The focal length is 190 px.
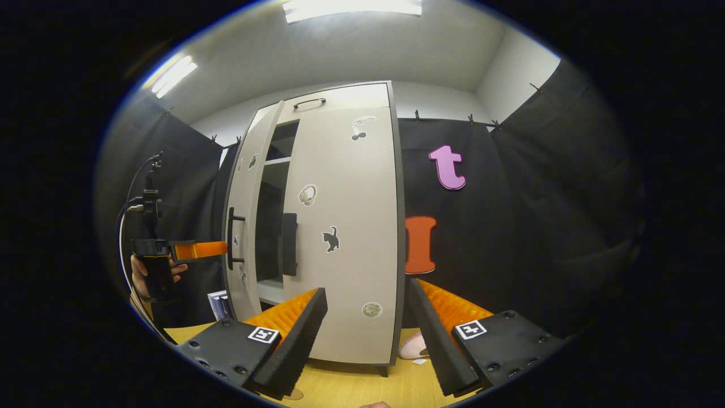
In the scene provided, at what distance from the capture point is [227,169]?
44.54 inches

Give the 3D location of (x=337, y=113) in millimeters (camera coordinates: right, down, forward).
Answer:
(-78, -332, 487)

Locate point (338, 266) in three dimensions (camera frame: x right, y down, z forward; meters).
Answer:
(-0.056, 0.148, 0.388)

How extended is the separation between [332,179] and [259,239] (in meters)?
0.478

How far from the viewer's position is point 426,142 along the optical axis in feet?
3.161

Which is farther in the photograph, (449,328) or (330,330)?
(330,330)

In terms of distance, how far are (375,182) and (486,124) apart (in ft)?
3.713

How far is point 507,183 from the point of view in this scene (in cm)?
78.1

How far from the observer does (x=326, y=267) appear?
0.391 m

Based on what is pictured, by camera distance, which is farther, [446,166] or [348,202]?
[446,166]

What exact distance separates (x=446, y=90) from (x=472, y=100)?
0.351m

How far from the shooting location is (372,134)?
0.447 m

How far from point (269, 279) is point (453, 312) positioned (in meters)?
0.836

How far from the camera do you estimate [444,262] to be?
0.827 meters

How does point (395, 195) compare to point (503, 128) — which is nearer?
point (395, 195)

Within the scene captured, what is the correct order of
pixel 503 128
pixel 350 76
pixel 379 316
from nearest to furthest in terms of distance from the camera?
pixel 379 316 → pixel 503 128 → pixel 350 76

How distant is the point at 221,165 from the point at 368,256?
1526 millimetres

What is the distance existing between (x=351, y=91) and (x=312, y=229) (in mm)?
543

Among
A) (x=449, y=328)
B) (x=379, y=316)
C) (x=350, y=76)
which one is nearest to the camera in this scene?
(x=449, y=328)

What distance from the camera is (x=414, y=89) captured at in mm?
1639

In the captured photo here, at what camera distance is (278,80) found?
5.188ft

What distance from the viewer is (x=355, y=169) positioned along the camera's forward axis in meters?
0.433

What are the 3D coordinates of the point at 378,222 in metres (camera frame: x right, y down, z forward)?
(0.034, 0.037, 0.396)
